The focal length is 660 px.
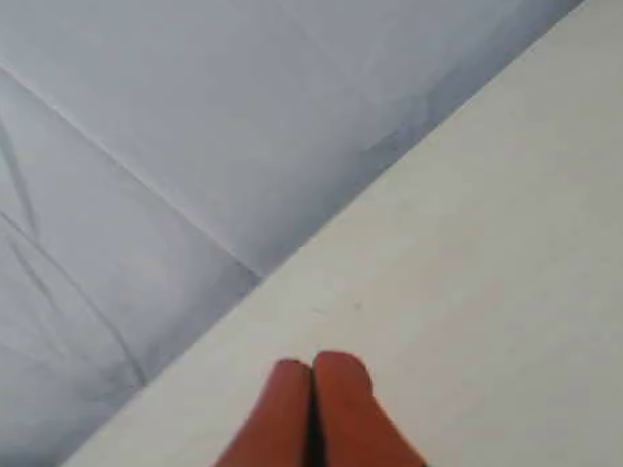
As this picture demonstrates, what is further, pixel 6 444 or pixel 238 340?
pixel 6 444

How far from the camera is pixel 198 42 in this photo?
2.155ft

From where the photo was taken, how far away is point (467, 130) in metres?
0.64

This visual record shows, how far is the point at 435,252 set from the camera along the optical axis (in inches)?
20.87

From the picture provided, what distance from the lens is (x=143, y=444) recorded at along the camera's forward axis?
0.69 metres

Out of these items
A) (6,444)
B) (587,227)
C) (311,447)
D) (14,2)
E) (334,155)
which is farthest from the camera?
(6,444)

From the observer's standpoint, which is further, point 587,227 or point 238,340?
point 238,340

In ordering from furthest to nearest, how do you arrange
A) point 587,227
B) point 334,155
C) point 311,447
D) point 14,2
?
point 334,155
point 14,2
point 587,227
point 311,447

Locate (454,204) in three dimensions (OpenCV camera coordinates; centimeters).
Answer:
(12.2, -2.5, 56.3)

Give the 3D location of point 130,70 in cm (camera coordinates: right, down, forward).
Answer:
(-18.3, -16.5, 66.5)

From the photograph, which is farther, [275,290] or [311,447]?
[275,290]

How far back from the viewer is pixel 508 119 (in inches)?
23.55

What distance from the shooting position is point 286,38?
66.2 centimetres

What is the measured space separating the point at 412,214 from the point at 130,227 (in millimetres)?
336

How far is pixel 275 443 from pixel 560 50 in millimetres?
621

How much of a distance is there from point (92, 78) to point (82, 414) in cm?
45.8

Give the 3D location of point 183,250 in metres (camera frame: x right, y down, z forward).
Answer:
(-0.151, 0.020, 0.774)

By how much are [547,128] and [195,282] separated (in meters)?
0.45

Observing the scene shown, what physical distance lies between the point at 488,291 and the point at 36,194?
0.51 m

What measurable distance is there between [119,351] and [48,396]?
11.7 cm

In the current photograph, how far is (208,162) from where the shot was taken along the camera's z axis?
0.72 m

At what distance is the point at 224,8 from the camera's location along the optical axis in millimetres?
643

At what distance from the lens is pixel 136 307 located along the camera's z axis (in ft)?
2.65
